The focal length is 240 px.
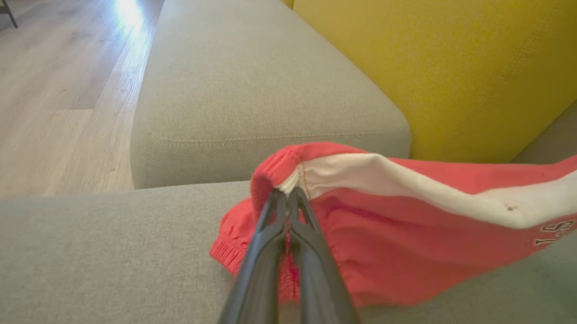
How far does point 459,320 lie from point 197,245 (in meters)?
0.225

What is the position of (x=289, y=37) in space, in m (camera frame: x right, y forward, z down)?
(0.004, 0.721, -0.372)

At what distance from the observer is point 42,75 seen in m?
1.011

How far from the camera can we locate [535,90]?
42.3cm

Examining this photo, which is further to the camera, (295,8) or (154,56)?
(295,8)

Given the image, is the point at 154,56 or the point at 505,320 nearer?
the point at 505,320

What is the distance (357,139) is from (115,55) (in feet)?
4.727

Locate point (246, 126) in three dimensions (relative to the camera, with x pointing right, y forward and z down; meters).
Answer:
(-0.070, 0.397, -0.058)

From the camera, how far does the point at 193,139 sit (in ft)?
1.207

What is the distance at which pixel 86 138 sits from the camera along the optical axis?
795 mm

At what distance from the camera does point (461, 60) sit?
0.459 m

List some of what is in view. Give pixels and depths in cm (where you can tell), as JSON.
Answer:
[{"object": "red garment", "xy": [412, 241]}, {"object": "floor", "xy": [37, 84], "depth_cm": 95.4}, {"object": "backrest", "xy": [436, 60], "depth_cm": 50.3}]

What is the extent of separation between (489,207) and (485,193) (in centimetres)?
1.6

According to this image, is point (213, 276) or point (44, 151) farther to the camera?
point (44, 151)

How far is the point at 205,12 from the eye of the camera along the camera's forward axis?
2.500 ft

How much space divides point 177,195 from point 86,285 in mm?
106

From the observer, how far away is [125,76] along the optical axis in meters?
1.127

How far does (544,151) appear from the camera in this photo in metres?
0.566
